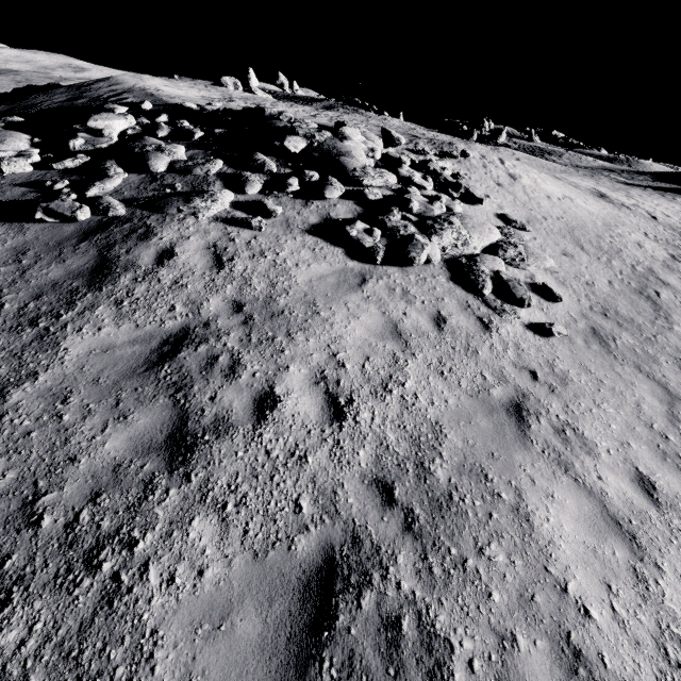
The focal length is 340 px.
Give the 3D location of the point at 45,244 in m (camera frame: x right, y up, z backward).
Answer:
(-6.05, 1.97, -6.98)

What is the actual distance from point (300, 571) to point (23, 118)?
1765 cm

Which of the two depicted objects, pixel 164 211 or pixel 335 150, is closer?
pixel 164 211

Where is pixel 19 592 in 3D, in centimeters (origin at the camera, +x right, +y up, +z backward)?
(-294, -231, -312)

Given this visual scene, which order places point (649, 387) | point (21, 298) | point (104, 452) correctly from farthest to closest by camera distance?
point (649, 387) → point (21, 298) → point (104, 452)

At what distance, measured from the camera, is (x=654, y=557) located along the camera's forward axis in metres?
4.27

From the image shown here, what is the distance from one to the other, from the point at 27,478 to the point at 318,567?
11.2ft

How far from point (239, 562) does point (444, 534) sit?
7.60 ft

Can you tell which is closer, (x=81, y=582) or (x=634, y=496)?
(x=81, y=582)

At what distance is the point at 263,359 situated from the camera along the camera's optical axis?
5.56 m

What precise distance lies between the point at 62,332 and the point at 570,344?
32.4ft

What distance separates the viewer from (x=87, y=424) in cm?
439

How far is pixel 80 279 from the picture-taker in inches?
248

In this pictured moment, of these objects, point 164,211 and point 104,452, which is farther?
point 164,211

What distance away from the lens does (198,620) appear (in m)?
3.13

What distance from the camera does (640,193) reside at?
30219 mm

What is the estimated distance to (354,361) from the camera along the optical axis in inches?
232

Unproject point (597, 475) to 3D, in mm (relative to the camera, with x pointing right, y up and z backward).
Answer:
(3853, -2018, -5105)

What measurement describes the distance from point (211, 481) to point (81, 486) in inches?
55.1

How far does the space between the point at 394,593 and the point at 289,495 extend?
1.50 meters

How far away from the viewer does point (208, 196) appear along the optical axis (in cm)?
844

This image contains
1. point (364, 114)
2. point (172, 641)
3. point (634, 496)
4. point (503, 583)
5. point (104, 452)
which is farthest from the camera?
point (364, 114)

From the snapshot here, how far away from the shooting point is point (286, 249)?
7.95 m
